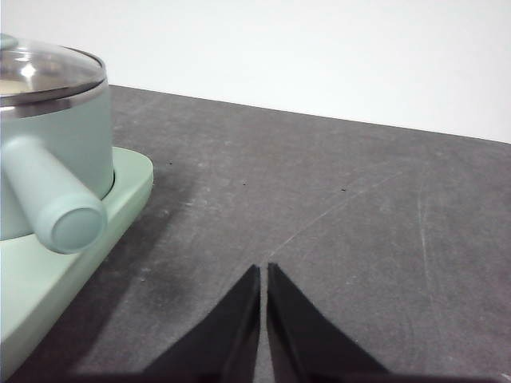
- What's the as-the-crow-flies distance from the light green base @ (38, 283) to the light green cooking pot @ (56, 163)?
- About 3 inches.
